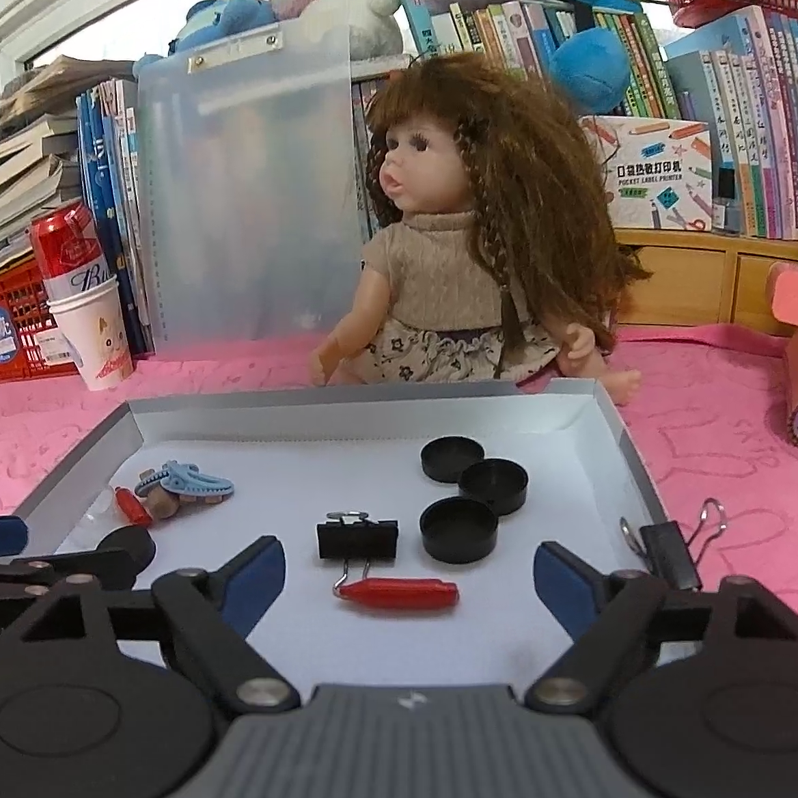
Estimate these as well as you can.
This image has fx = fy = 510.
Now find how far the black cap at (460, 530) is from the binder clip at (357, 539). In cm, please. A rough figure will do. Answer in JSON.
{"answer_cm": 4}

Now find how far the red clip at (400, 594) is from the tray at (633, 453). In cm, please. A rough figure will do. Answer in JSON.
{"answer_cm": 12}

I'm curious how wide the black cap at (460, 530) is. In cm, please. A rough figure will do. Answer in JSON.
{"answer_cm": 3}

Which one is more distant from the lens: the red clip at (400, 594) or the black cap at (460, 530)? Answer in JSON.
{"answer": "black cap"}

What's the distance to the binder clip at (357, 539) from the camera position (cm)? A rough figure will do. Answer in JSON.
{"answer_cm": 21}

